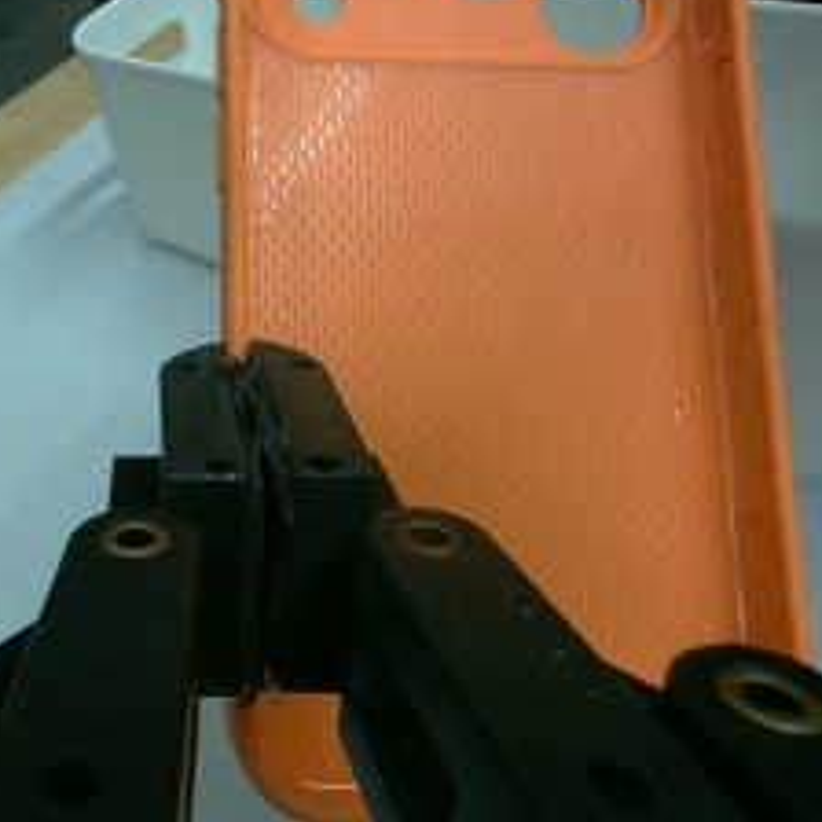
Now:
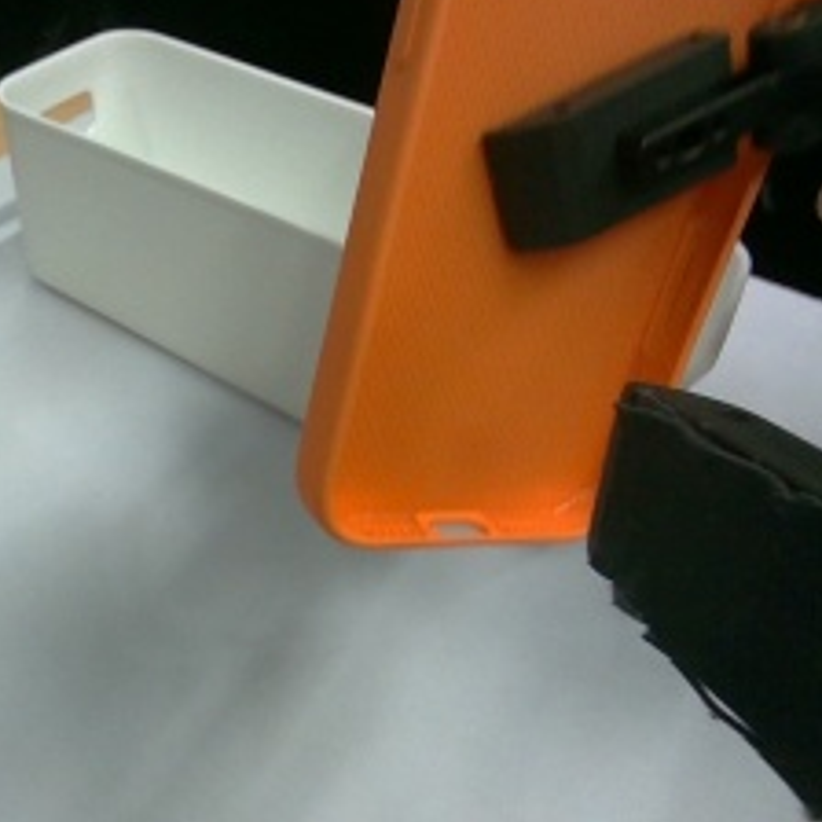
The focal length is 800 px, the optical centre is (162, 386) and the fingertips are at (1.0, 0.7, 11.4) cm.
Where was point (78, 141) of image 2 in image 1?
[170, 75]
